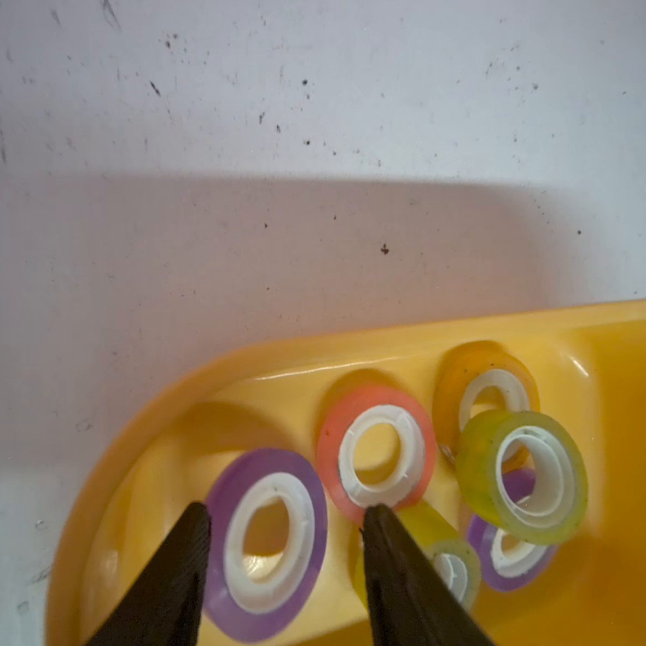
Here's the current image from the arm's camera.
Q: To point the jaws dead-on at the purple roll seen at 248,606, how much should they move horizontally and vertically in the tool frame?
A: left: 1.2cm and down: 5.2cm
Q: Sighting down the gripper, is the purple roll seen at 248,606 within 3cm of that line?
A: nope
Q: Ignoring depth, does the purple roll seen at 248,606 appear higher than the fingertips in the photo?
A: nope
